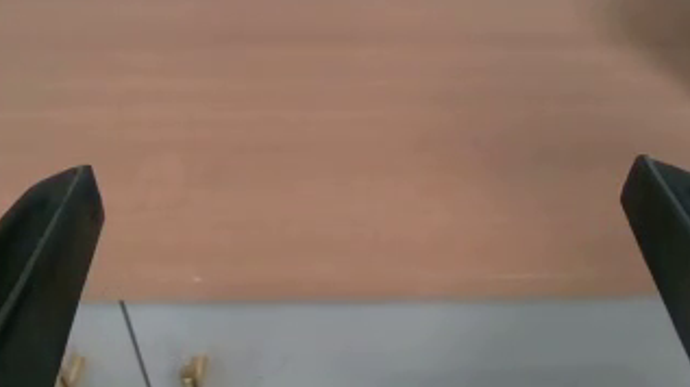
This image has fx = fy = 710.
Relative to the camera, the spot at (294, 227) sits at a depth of 0.415 m.
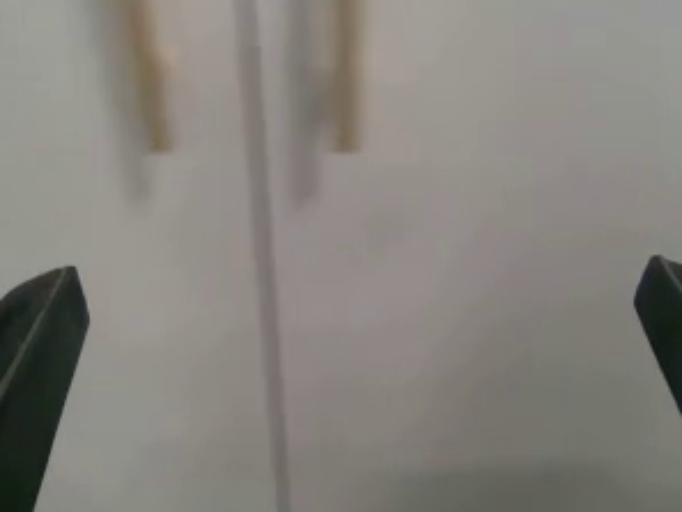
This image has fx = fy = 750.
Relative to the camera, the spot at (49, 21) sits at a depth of 0.306 m.
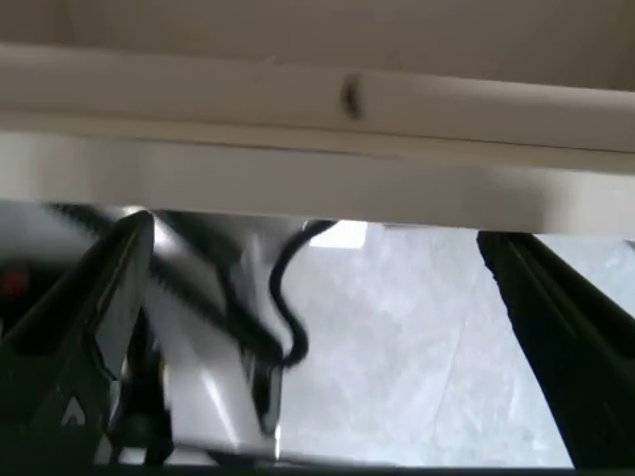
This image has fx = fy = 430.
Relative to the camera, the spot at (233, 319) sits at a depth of 0.527 m.
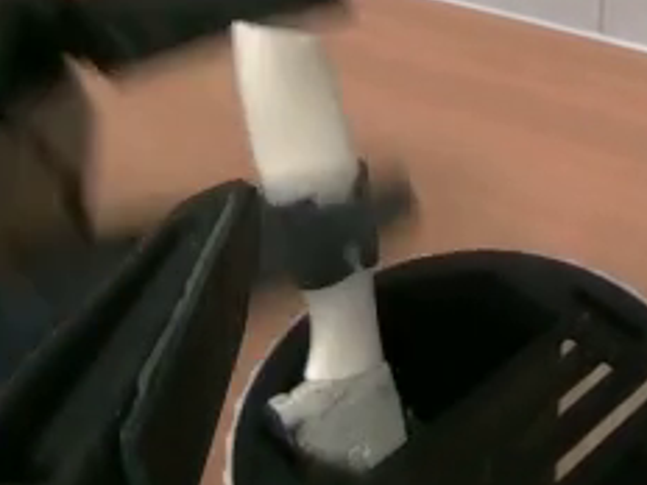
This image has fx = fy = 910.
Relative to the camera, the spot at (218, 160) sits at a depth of 0.747 m.
